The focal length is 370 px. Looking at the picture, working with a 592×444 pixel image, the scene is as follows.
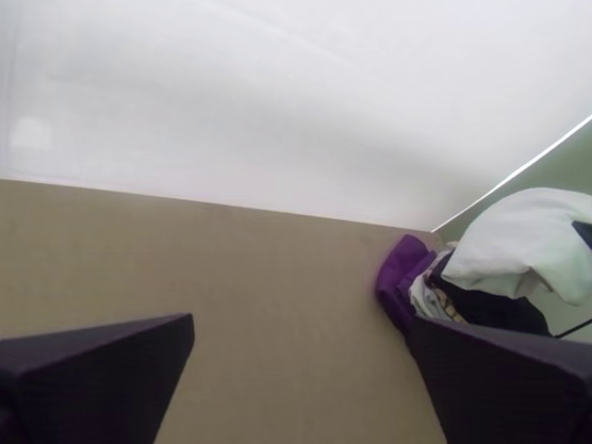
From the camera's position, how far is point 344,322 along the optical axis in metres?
0.561

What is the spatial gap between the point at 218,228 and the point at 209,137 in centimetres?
16.1

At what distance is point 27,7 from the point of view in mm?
287

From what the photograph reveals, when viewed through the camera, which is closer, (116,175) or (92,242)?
(92,242)

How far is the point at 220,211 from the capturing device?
53.7 centimetres

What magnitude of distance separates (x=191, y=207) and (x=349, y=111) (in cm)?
31.7

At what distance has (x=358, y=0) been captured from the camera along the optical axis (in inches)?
16.67

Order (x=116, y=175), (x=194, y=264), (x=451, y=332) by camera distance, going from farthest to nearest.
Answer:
(x=116, y=175) → (x=194, y=264) → (x=451, y=332)

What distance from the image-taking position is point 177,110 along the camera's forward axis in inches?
19.99

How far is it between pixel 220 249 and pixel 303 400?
23.5cm

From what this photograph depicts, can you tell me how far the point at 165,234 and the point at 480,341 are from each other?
442 millimetres

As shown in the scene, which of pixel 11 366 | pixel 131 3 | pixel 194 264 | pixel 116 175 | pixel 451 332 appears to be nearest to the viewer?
pixel 11 366

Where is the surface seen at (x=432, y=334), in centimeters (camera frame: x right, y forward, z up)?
(3.8, 9.4, -3.1)

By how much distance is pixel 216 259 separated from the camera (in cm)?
48.8

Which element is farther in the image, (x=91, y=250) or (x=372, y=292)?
(x=372, y=292)

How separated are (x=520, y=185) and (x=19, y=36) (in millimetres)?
1294

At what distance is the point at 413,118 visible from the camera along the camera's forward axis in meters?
0.676

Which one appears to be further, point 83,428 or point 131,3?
point 131,3

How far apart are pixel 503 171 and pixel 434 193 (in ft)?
0.841

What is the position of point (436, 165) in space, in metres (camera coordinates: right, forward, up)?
(0.343, 0.850, 0.140)

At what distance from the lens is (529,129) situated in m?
0.826

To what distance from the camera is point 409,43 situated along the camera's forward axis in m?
0.511

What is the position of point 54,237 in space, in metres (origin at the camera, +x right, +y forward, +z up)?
(-0.282, 0.363, -0.017)
